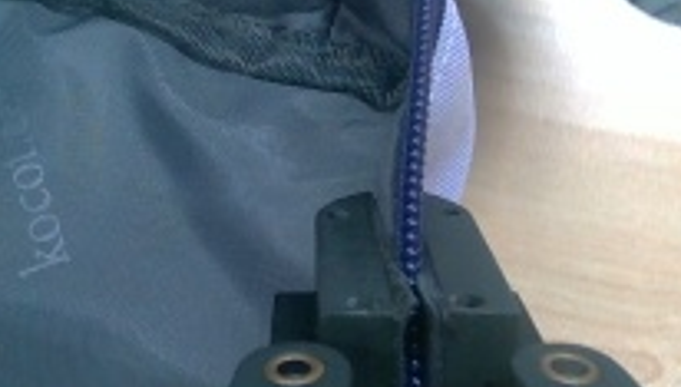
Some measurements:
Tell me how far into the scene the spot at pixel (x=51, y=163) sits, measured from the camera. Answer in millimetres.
173 mm
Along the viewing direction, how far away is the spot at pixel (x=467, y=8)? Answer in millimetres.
216 mm
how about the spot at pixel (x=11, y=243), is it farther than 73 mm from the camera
Yes
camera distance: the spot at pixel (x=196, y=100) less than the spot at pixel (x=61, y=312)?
No
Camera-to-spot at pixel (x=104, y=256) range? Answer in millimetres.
159 mm
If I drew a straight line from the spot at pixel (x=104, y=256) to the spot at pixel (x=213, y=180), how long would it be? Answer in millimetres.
30 mm
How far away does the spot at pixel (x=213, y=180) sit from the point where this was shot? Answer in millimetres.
168 mm
